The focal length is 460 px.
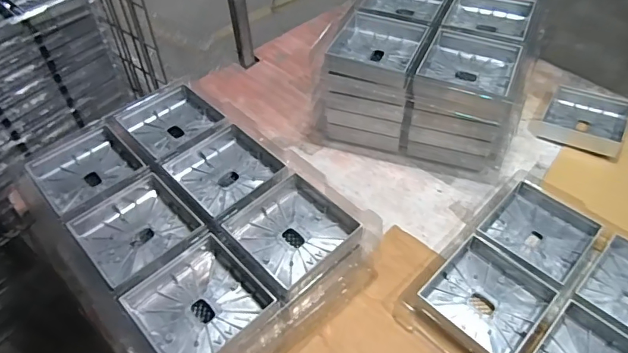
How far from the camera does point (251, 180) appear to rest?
703 mm

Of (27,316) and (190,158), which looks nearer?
(190,158)

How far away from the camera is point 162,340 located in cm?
54.5

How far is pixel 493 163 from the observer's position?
0.787 metres

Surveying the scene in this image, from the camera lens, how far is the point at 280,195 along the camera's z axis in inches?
26.80

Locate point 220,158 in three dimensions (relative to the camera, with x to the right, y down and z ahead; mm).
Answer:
(-149, -29, 744)

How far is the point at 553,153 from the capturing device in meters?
0.857

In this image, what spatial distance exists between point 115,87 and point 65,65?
158mm

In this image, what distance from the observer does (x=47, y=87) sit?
1133 mm

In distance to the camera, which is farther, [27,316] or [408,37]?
[27,316]

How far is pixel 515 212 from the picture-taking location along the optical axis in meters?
0.749

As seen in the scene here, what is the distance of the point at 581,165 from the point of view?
834mm

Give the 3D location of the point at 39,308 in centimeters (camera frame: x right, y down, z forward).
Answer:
(-70.9, 34.2, 119.6)

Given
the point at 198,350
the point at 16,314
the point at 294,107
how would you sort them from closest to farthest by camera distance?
1. the point at 198,350
2. the point at 294,107
3. the point at 16,314

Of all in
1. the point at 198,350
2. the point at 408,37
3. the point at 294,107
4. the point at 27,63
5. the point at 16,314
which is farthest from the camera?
the point at 16,314

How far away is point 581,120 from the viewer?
0.904 m

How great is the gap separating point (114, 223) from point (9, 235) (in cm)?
51.4

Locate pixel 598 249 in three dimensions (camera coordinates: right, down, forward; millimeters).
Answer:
(416, 107, 677)

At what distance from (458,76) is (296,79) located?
1.320 ft

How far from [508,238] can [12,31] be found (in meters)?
1.080

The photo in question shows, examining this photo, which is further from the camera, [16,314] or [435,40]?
[16,314]

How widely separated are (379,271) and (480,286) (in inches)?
5.65

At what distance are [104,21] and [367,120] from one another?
82.3cm
